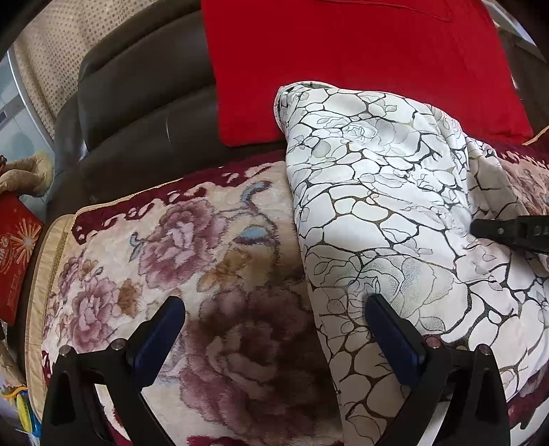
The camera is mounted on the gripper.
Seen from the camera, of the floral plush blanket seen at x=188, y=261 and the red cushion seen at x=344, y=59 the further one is the red cushion.
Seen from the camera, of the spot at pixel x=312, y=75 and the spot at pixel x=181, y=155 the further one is the spot at pixel x=181, y=155.
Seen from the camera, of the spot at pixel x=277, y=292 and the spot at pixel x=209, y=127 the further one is the spot at pixel x=209, y=127.
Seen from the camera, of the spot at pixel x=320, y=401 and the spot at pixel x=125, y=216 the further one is the spot at pixel x=125, y=216.
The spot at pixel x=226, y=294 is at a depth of seven inches.
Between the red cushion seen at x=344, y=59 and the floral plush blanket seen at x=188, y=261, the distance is sixteen inches.
